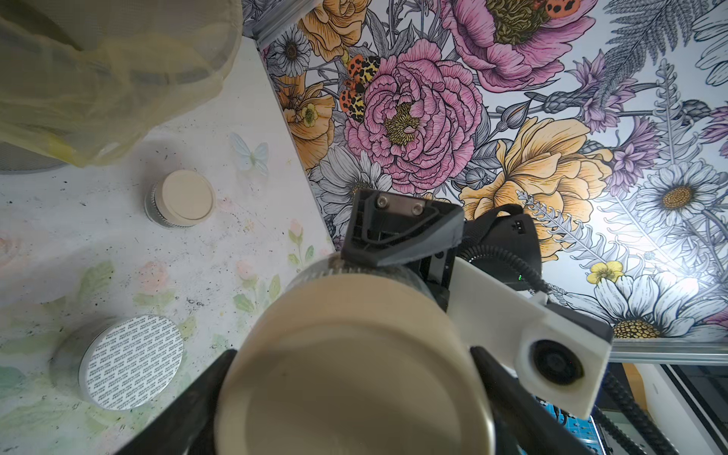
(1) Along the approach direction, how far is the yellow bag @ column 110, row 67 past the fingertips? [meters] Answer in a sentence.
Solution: For the fingertips to be even with the yellow bag @ column 110, row 67, the arm must advance 0.113 meters.
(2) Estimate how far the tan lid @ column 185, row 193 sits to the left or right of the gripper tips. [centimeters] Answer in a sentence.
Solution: To line the gripper up with the tan lid @ column 185, row 193, it needs to move 25.3 centimeters left.
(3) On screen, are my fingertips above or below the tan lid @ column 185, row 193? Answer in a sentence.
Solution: In the frame, the fingertips are below the tan lid @ column 185, row 193.
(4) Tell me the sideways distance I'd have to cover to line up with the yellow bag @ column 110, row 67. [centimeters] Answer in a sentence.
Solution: The side offset from the fingertips to the yellow bag @ column 110, row 67 works out to 14.8 centimeters left.
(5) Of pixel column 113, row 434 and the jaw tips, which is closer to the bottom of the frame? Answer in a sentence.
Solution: Pixel column 113, row 434 is closer to the bottom edge than the jaw tips.
